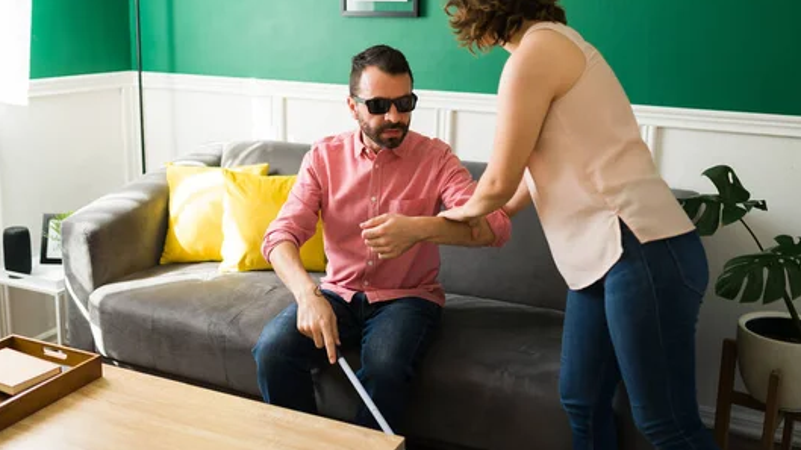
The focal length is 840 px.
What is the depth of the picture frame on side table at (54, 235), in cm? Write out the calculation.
Edge pixels: (56, 213), (52, 264)
Actual span ≈ 18.6 cm
Span in pixels = √((56 − 52)² + (264 − 213)²) = 51 px
Depth = focal length × actual span / span in pixels = 840 × 18.6 / 51 = 306.4 cm
